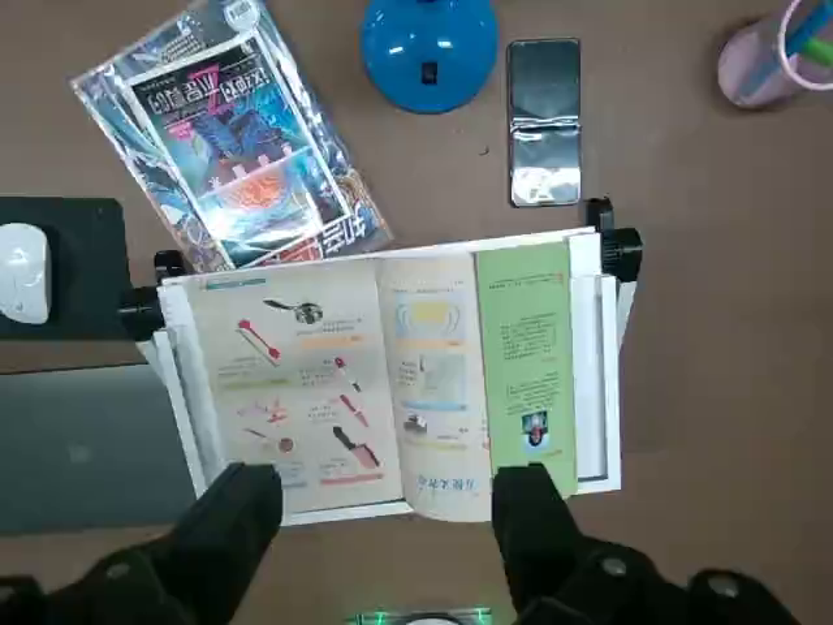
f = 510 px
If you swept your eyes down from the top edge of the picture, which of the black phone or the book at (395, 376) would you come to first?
the black phone
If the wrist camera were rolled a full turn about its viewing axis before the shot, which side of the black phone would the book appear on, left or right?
left
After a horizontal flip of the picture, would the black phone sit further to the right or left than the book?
left
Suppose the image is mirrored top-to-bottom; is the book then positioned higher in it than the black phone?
yes
